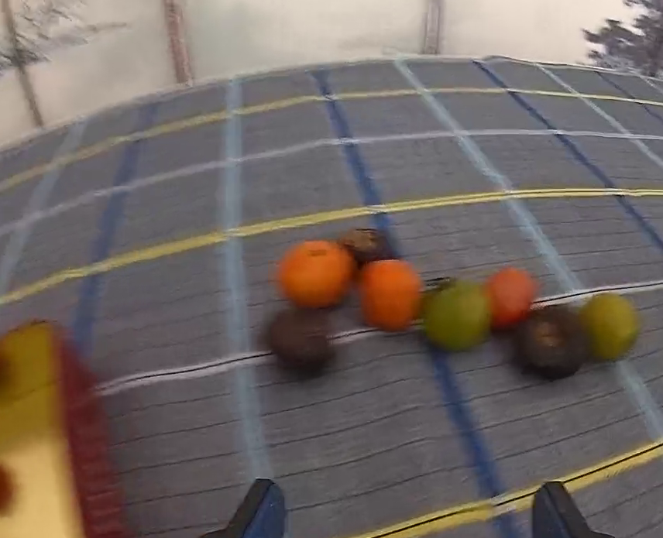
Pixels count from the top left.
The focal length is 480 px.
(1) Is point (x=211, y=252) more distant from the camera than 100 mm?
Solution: yes
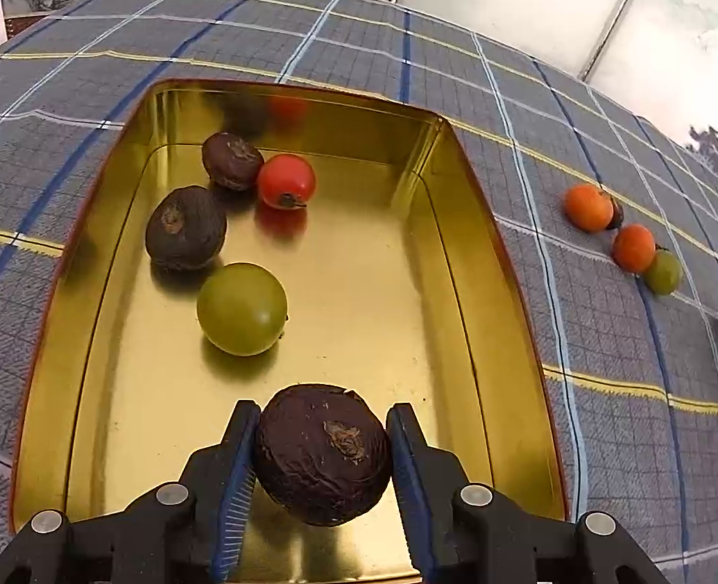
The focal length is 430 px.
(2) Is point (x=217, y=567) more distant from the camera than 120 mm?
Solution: no
